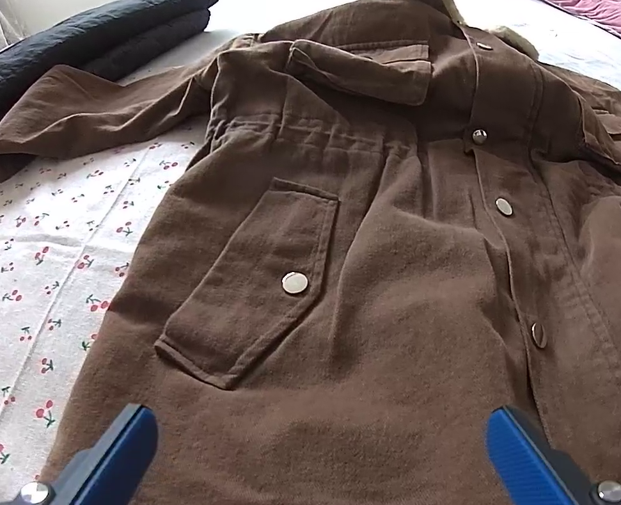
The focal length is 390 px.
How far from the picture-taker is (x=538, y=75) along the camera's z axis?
0.985 ft

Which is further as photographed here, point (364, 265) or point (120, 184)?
point (120, 184)

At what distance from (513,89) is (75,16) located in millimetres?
735

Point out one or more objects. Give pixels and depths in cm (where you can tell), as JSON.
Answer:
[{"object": "bed", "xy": [34, 305], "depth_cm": 22.4}, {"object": "large brown coat", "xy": [398, 292], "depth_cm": 20.2}, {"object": "folded black jacket", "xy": [5, 73]}]

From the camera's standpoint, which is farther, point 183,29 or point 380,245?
point 183,29

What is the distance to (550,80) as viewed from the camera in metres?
0.30

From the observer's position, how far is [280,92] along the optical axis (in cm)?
31.3

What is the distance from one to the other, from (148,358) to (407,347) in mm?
131

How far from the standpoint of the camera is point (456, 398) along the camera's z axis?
0.15m

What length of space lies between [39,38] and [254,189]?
0.51 m

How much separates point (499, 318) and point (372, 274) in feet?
0.24

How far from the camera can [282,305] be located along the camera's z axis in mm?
212

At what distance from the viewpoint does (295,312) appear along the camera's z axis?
8.21 inches

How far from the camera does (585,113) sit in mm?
293

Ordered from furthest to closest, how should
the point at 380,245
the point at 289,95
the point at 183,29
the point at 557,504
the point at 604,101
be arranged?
the point at 183,29 > the point at 604,101 > the point at 289,95 > the point at 380,245 > the point at 557,504

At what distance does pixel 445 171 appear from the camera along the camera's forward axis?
0.918ft

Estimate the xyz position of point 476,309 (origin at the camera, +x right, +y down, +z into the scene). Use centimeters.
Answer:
(7.8, 2.5, 17.2)

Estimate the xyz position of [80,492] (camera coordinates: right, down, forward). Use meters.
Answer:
(-0.050, 0.049, 0.062)
